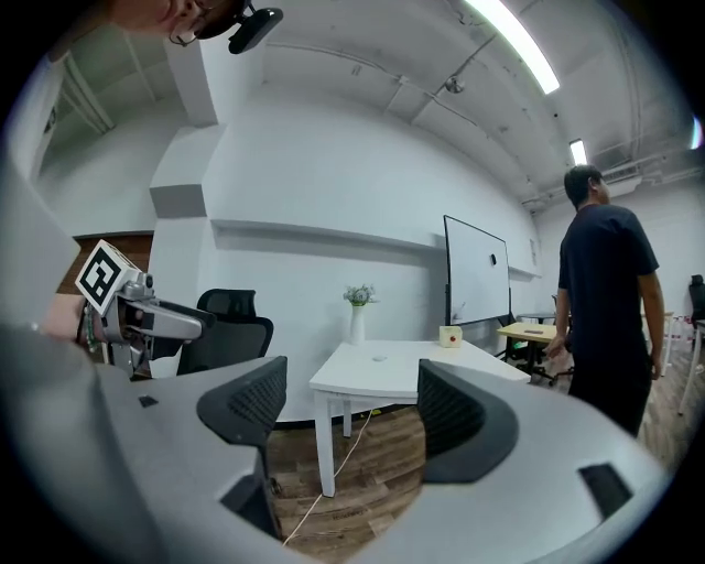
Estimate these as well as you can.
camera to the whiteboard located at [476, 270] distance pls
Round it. 133 centimeters
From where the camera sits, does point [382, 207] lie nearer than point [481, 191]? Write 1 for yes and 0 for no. 1
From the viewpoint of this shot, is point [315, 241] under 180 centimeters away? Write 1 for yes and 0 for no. 1
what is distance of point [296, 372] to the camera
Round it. 104 centimeters
